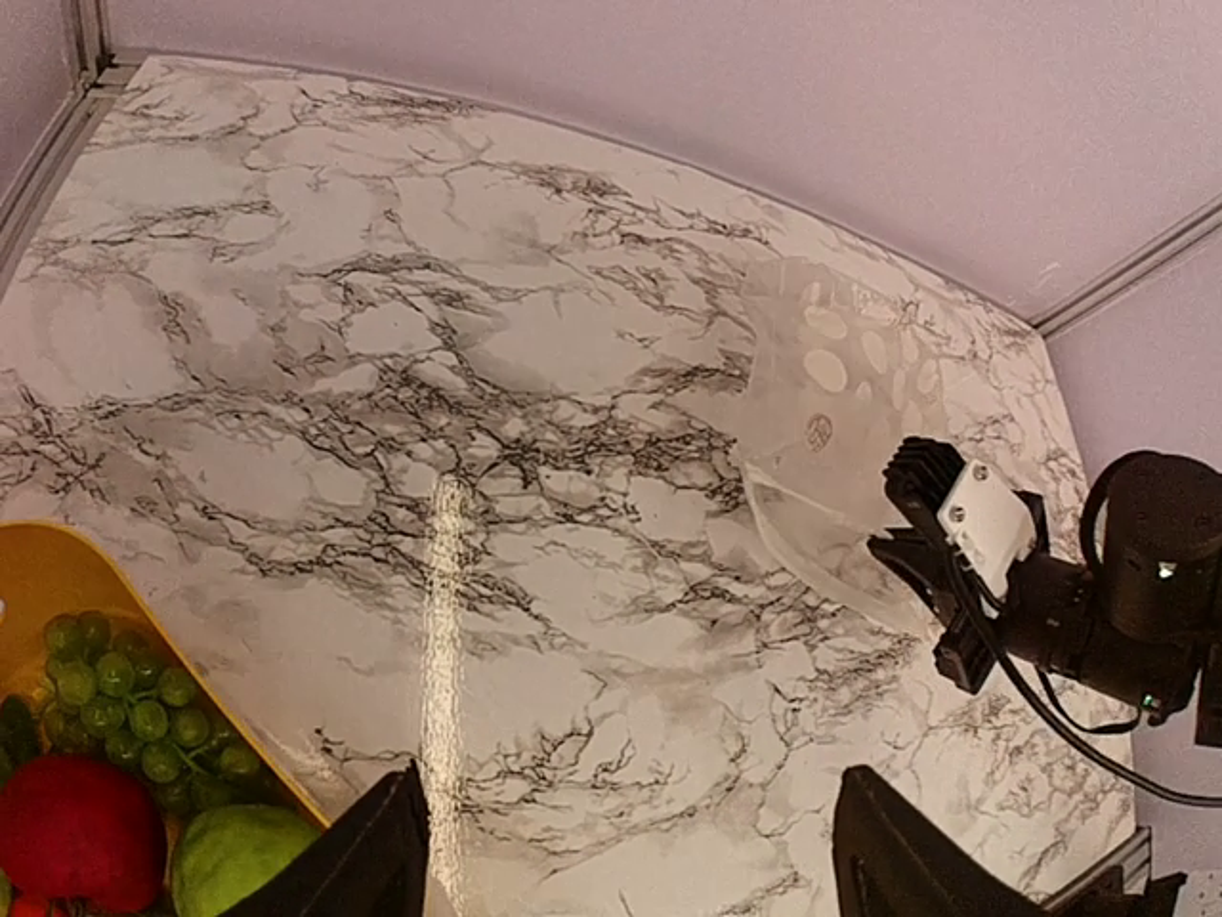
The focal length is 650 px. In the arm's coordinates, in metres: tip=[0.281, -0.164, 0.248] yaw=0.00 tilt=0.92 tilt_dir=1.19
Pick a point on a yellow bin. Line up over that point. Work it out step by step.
Yellow bin: pixel (90, 583)
Spot straight below the gripper: (424, 751)
Error right in the picture ≈ -0.166 m
Error up in the picture ≈ 0.054 m
Picture right, in the arm's axes = (cos(yaw), sin(yaw)) = (cos(0.00), sin(0.00)) = (1.000, 0.000)
Picture up, in the arm's axes = (-sin(yaw), cos(yaw)) = (0.000, 1.000)
Move = error right · picture right + error up · picture up = -0.166 · (1.000, 0.000) + 0.054 · (0.000, 1.000) = (-0.166, 0.054) m
New position = tip + move = (0.281, -0.164) + (-0.166, 0.054) = (0.115, -0.110) m
Length of the move = √((-0.166)² + 0.054²) = 0.175 m
Lined up before moving (within 0.02 m)? 0.175 ≥ 0.02, so no
